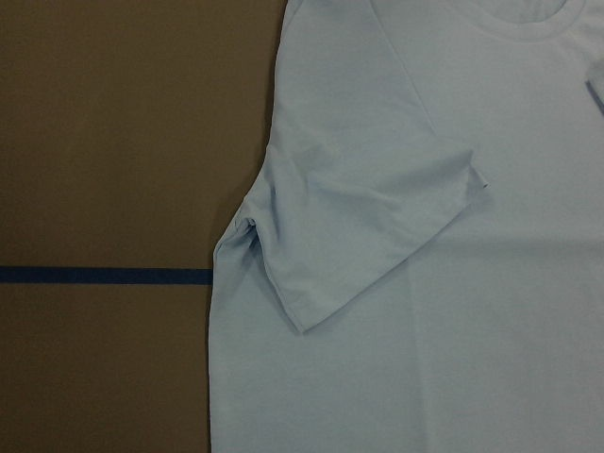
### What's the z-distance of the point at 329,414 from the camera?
The distance between the lens and the point at 329,414 is 278mm.

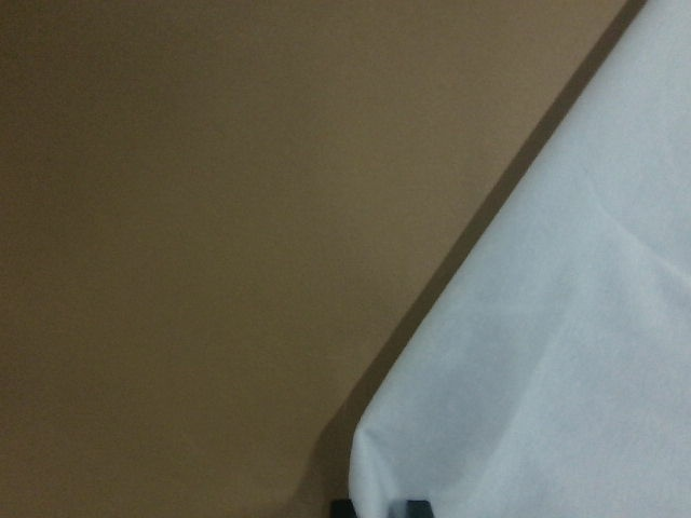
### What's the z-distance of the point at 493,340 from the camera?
The distance between the lens and the point at 493,340 is 169mm.

